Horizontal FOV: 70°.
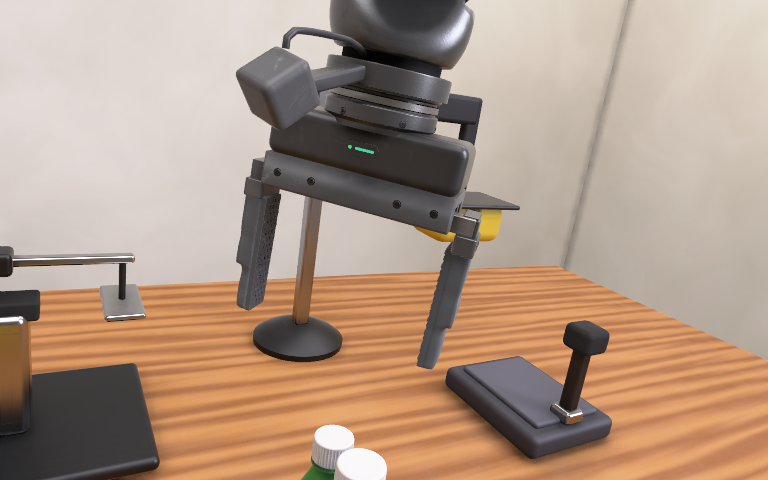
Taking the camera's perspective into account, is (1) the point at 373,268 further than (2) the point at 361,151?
Yes

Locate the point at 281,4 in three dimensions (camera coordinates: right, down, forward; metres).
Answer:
(-0.293, -0.674, 1.558)

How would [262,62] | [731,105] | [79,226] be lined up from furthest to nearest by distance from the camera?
[731,105], [79,226], [262,62]

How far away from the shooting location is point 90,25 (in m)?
1.35

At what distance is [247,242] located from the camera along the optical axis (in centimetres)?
33.5

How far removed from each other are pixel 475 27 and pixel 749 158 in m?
1.03

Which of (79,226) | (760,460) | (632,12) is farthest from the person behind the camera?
(632,12)

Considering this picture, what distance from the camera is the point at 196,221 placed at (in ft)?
5.33

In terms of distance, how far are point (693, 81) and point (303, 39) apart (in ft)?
4.68

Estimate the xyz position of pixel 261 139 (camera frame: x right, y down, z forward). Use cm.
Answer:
(-37.1, -30.4, 164.7)

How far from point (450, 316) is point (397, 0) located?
171 millimetres

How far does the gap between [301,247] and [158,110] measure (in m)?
0.98

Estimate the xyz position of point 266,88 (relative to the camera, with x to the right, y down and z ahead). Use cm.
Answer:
(-4.6, -5.9, 21.3)

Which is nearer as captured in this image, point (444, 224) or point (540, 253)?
point (444, 224)

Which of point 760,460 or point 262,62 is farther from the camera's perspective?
point 760,460

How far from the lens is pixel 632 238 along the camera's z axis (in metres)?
2.22

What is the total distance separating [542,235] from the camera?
7.842 feet

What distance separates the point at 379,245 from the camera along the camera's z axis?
6.488ft

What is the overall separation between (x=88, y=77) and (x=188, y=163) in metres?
0.33

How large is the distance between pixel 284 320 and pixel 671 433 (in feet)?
1.68

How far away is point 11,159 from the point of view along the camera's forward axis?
1352mm

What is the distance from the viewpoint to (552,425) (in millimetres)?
594

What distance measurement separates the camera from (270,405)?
602mm
